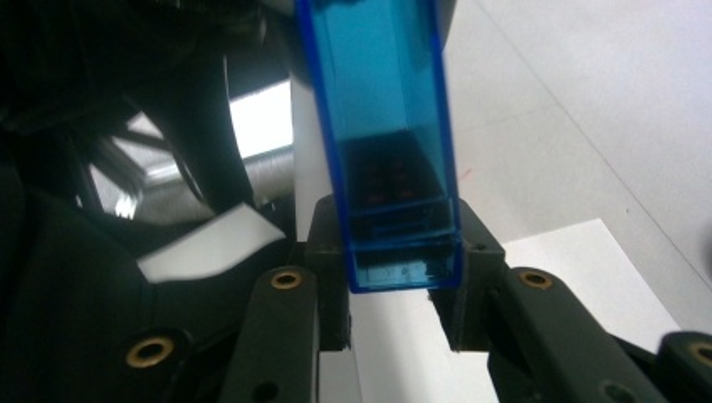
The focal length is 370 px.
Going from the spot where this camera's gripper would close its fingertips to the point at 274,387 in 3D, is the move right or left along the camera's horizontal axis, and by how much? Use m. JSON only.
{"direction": "left", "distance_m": 0.020}

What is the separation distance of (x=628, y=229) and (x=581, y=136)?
0.071 m

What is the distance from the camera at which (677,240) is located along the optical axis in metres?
0.183

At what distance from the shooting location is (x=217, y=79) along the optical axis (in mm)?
354

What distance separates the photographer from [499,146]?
246 millimetres

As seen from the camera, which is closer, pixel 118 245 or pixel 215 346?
pixel 215 346

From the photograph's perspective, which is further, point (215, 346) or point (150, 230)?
point (150, 230)

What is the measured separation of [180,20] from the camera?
277 millimetres

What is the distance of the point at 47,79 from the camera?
278 millimetres

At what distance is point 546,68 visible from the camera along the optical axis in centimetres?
28.0

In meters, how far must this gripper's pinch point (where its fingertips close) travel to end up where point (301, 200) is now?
0.156

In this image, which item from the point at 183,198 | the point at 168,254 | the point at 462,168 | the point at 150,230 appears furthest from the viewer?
the point at 183,198

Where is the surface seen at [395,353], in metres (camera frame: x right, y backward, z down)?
(0.020, -0.185, 0.077)

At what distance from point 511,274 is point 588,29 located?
1.029ft

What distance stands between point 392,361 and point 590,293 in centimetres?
10.4

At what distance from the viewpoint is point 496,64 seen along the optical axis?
0.297 metres

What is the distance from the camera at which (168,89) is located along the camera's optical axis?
1.106ft

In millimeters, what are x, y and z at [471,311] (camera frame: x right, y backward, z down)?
(25, -78, 24)

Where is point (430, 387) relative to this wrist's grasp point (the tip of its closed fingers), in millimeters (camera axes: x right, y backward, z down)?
(27, -59, 81)

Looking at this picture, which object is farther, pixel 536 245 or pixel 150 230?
pixel 150 230

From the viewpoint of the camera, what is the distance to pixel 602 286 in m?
0.179

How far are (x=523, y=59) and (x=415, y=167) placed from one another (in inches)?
10.65

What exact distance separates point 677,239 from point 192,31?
1.133 ft

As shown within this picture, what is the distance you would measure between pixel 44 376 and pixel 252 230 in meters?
0.156

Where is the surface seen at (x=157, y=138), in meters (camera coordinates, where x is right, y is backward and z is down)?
(-0.685, -1.256, -0.216)

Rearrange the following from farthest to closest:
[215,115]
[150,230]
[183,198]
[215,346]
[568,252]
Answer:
[183,198]
[215,115]
[150,230]
[568,252]
[215,346]

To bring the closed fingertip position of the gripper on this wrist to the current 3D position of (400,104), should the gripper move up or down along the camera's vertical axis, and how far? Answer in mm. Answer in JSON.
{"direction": "up", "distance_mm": 26}
